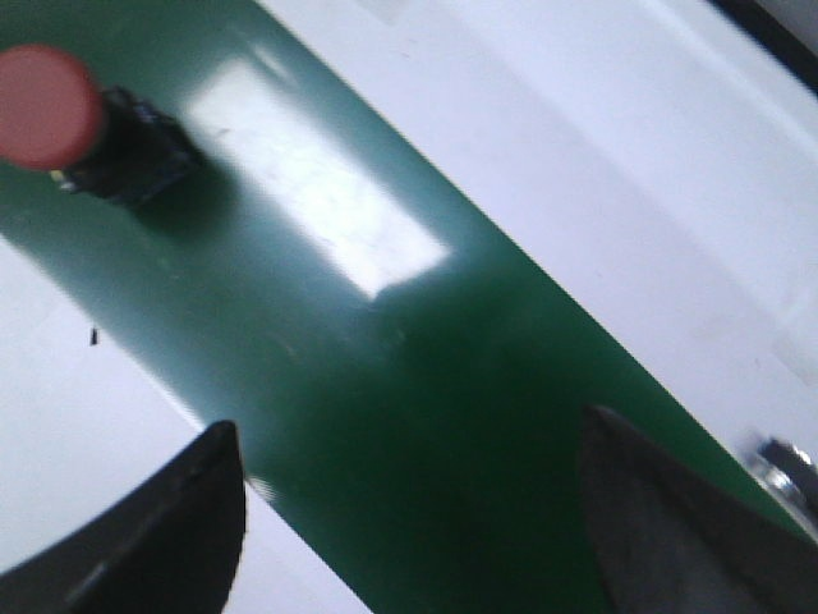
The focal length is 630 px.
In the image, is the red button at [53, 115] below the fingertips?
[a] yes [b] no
[b] no
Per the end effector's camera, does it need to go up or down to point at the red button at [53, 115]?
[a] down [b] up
[b] up
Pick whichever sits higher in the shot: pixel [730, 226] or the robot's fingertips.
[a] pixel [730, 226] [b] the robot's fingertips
[a] pixel [730, 226]
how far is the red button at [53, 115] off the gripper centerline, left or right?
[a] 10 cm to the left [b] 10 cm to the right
[a] 10 cm to the left
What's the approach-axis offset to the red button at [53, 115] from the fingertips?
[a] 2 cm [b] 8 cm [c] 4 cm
[b] 8 cm
